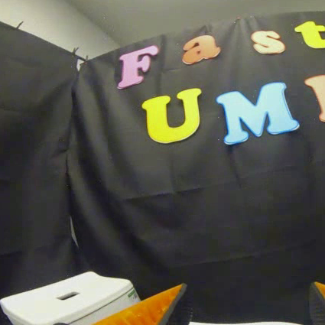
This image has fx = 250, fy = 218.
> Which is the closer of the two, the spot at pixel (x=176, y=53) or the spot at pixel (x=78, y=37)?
spot at pixel (x=176, y=53)
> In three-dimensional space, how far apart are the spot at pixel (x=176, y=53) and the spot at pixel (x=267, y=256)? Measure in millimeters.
1311
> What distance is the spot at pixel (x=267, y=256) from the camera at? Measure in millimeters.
989
